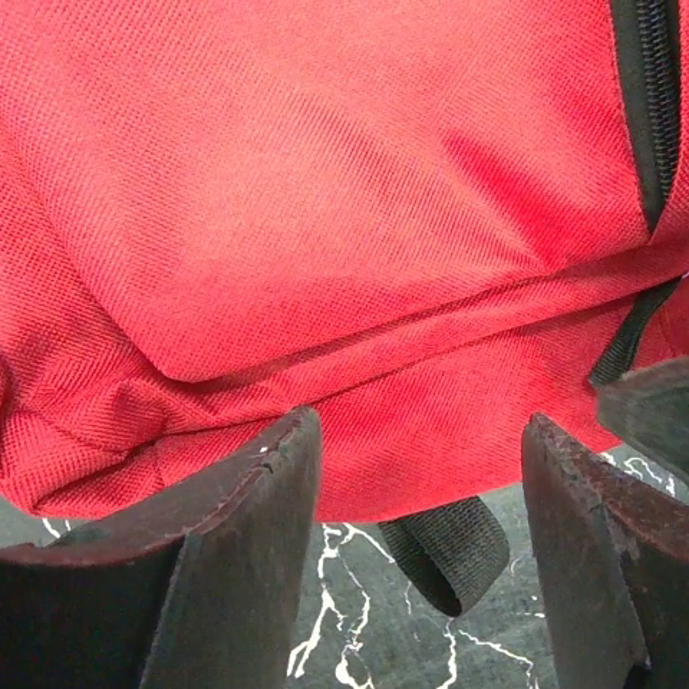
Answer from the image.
Question: In the picture, would the zipper @ <645, 86> be moved right or left to get to the red fabric @ <305, 216>?
Answer: Left.

Question: Does 22 millimetres of forward motion undershoot the red fabric @ <305, 216>, in terms of where the gripper's fingertips end up? (yes/no)
Answer: Yes.

Question: To get to the red fabric @ <305, 216>, what vertical direction in the photo does the zipper @ <645, 86> need to move in?
Answer: Down.

